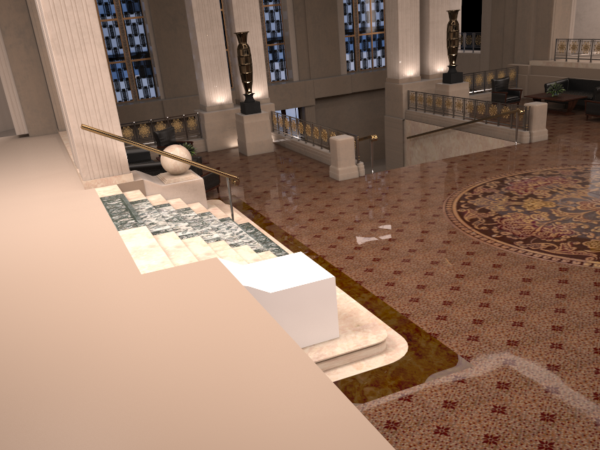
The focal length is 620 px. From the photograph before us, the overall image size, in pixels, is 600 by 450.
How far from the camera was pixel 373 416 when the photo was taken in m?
5.05

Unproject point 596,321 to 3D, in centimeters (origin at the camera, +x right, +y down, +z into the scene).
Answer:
(305, 99, 624)

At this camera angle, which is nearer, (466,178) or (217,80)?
(466,178)

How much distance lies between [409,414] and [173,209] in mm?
5150

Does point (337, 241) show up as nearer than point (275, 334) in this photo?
No

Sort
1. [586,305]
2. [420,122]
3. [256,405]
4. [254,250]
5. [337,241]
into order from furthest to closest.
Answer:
[420,122] → [337,241] → [254,250] → [586,305] → [256,405]

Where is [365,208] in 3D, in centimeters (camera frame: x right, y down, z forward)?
(112, -28, 1063)

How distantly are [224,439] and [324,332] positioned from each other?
106 inches

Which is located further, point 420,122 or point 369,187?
point 420,122

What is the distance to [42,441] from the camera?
11.6ft

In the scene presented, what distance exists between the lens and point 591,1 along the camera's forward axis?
2451 centimetres

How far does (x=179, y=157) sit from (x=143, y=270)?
3605 millimetres

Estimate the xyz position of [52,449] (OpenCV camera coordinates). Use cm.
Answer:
(-144, 130, 346)

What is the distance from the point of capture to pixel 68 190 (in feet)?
31.2

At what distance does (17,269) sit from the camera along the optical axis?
641 centimetres

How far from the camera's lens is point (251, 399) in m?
3.76

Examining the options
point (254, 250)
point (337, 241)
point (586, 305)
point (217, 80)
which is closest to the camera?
point (586, 305)

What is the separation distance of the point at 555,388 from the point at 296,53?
20.7 m

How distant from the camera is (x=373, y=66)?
2622cm

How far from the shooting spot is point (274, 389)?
3852mm

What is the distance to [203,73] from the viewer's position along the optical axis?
53.2 ft

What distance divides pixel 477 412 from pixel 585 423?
83 centimetres

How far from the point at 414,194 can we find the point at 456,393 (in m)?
6.28
